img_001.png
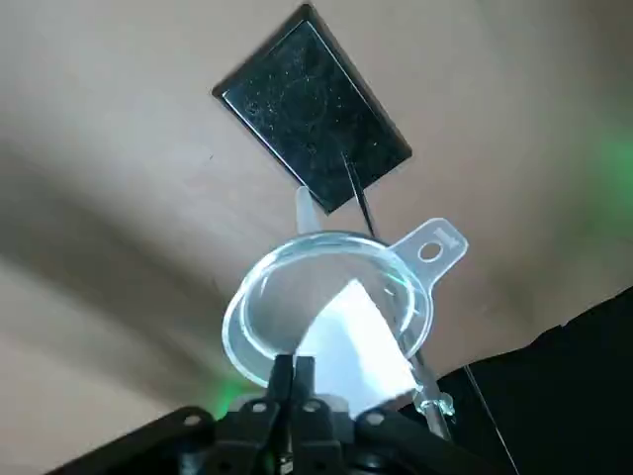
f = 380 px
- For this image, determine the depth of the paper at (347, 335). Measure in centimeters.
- 17.4 centimeters
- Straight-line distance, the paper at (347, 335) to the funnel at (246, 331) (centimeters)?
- 4.5 centimeters
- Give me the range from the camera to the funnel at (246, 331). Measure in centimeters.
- 16.9 centimeters
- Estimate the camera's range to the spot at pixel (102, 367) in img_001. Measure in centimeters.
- 65.2 centimeters
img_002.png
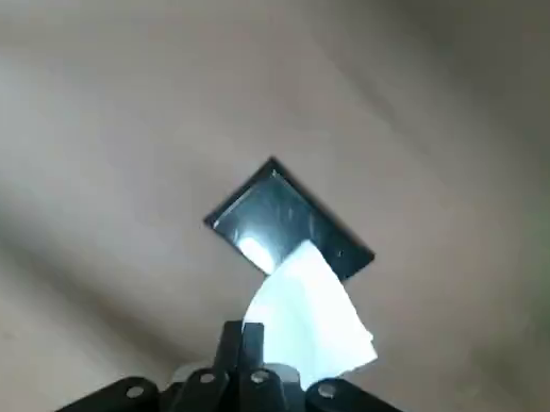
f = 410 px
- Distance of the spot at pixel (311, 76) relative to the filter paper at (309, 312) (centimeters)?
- 36.3 centimeters
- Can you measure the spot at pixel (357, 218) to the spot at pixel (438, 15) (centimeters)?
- 26.4 centimeters
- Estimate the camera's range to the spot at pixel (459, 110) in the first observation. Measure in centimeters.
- 45.6 centimeters
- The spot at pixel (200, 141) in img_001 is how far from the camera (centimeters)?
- 44.6 centimeters
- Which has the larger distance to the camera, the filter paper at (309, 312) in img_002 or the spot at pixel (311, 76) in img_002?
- the spot at pixel (311, 76) in img_002
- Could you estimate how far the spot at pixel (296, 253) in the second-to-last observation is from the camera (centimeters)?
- 14.7 centimeters
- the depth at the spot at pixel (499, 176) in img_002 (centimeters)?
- 53.3 centimeters
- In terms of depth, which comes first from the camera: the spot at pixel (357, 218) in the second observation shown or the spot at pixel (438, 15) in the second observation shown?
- the spot at pixel (438, 15) in the second observation shown
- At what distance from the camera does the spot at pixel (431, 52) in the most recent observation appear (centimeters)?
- 46.6 centimeters
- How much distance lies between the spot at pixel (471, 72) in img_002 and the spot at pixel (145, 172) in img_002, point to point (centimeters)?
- 41.9 centimeters
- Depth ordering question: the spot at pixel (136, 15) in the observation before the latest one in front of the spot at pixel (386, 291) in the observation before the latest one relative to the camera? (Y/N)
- N
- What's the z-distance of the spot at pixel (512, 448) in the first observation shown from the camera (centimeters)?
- 69.6 centimeters
